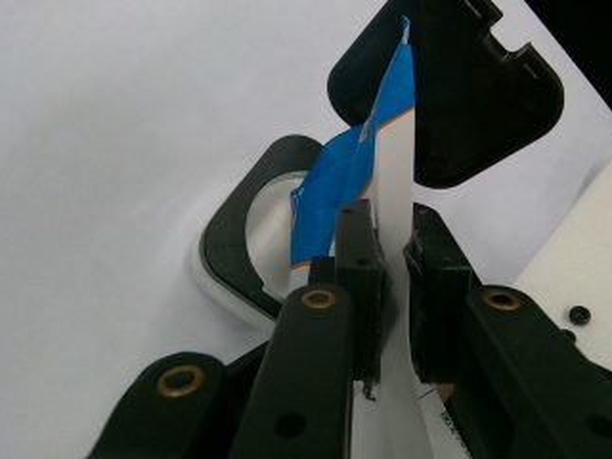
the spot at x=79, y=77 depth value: 23.5cm
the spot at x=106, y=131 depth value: 23.5cm
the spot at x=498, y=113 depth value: 14.8cm
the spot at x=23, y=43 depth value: 22.9cm
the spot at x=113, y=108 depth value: 23.8cm
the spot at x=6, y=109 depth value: 22.1cm
